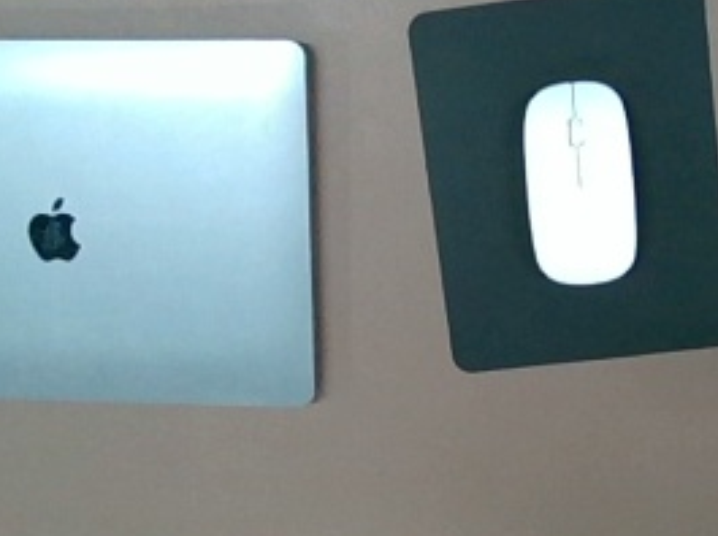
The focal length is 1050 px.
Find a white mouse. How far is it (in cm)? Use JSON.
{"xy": [573, 123], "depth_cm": 57.2}
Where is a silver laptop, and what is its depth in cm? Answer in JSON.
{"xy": [44, 217], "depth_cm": 60.7}
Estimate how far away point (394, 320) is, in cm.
61.4
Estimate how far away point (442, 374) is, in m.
0.62
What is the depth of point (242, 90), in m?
0.59
